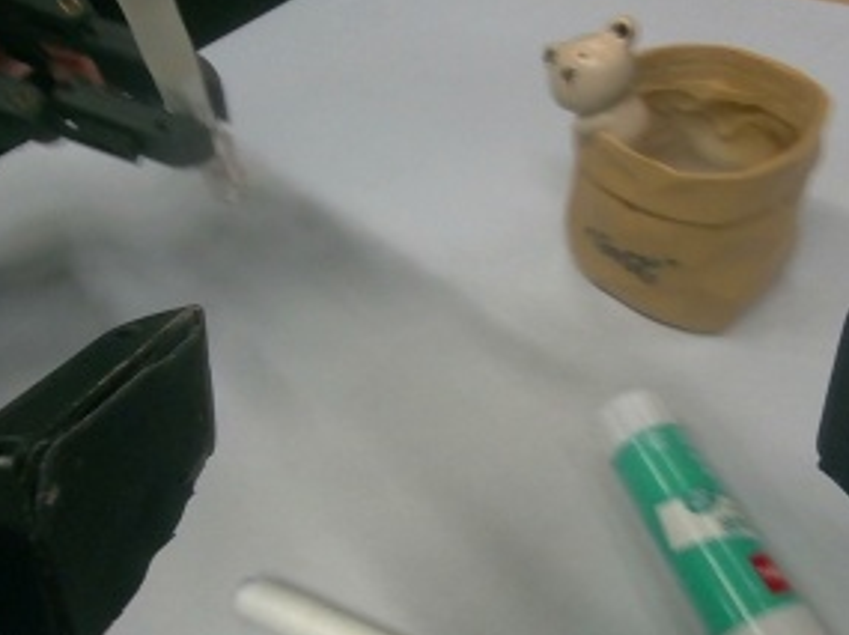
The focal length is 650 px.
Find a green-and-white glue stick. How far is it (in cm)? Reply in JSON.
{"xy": [758, 618], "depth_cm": 15.6}
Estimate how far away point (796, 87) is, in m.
0.208
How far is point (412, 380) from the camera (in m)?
0.255
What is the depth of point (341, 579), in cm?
20.9
